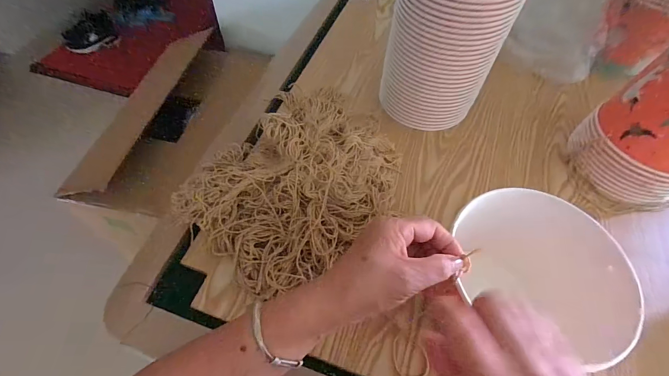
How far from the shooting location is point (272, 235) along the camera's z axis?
1.353ft

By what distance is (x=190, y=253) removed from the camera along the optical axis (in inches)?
16.76

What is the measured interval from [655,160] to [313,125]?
0.463m

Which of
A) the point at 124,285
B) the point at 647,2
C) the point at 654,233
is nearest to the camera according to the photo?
the point at 124,285

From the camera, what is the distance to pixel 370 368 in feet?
1.196

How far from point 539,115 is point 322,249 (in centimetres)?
47.8

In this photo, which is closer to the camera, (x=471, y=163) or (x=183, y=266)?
(x=183, y=266)

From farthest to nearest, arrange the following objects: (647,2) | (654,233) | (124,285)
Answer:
(647,2) → (654,233) → (124,285)

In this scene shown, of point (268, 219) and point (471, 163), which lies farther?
point (471, 163)

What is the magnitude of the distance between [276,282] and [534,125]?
509 millimetres

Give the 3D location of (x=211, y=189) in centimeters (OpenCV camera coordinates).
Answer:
(-15.8, 0.3, 42.2)

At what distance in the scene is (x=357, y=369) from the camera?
36.4 centimetres

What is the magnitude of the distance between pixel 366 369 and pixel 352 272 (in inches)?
6.90

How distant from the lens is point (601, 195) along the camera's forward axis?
495 millimetres

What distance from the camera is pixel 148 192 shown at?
0.868 m

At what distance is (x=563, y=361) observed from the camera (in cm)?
20.1

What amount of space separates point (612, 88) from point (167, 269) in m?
0.799

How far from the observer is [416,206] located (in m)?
0.475

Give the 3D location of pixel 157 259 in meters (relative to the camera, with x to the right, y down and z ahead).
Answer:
(-0.229, 0.093, 0.424)

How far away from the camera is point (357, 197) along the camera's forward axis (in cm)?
44.6

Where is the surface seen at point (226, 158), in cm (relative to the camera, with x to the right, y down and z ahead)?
(-15.7, -4.2, 47.6)

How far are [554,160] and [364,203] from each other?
330 mm
